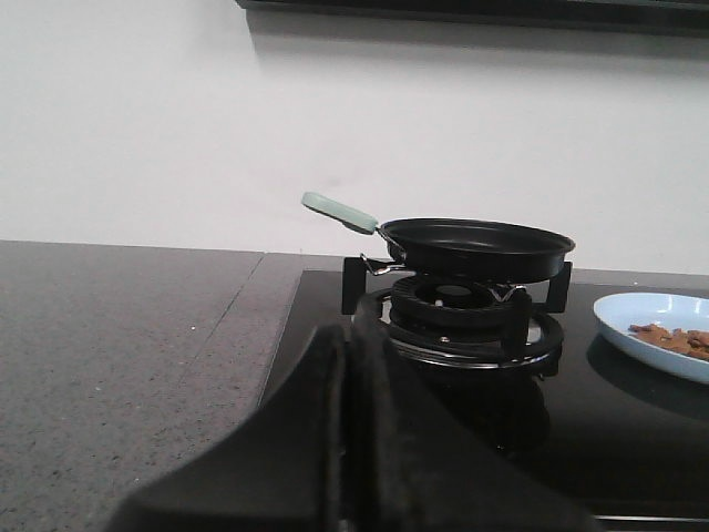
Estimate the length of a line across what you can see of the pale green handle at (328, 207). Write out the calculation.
Real span ≈ 6.3 cm
Opposite edges: (302, 196), (375, 228)
Span in pixels = √((375 - 302)² + (228 - 196)²) = 80 px
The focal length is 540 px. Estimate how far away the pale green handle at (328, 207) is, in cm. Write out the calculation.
Distance = focal length × real span / span in pixels = 540 × 6.3 / 80 = 42.5 cm
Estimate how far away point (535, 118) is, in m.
0.720
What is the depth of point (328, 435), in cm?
7.6
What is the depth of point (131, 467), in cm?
28.6
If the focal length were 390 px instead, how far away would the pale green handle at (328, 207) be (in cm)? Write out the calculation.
Distance = focal length × real span / span in pixels = 390 × 6.3 / 80 = 30.7 cm
